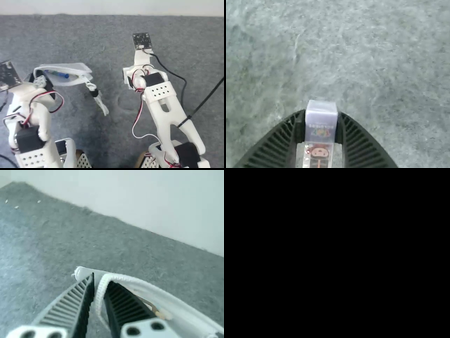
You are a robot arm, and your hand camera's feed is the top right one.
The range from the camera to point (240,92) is 231 millimeters.
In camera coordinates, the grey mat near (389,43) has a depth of 230 millimeters.
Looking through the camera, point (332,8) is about 243 millimeters away.
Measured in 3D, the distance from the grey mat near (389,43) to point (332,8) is 78 millimeters.
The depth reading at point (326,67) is 229 millimeters.
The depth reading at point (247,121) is 223 millimeters.
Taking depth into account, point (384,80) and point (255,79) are 143 millimeters apart.
